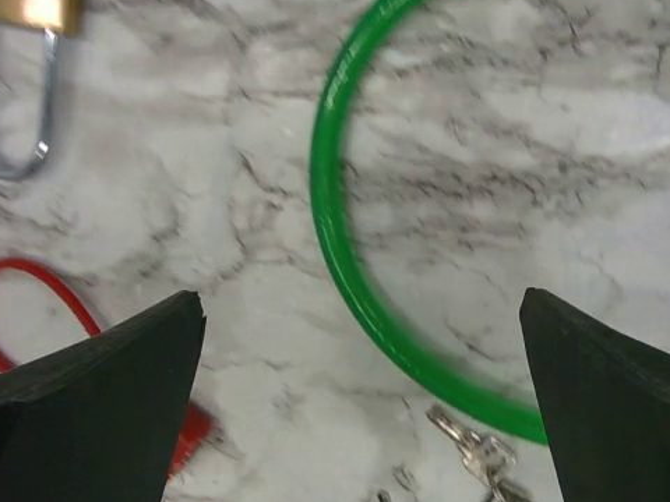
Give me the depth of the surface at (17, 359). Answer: About 291 millimetres.
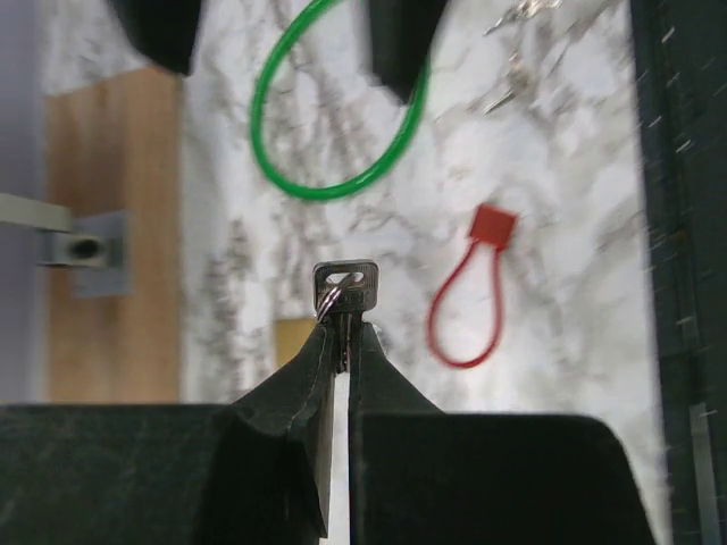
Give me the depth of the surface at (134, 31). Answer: About 85 millimetres.
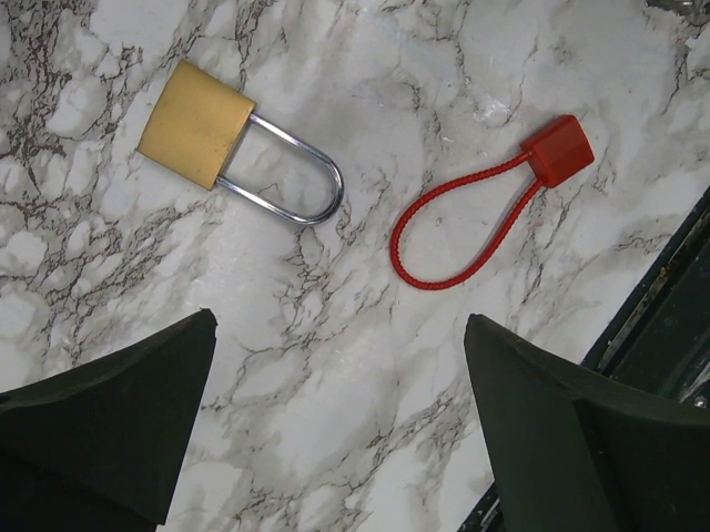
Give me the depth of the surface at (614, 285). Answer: About 304 millimetres.
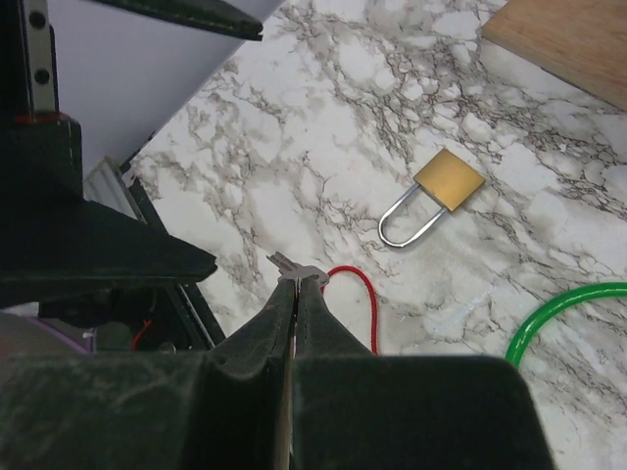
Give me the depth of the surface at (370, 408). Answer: About 31 millimetres.
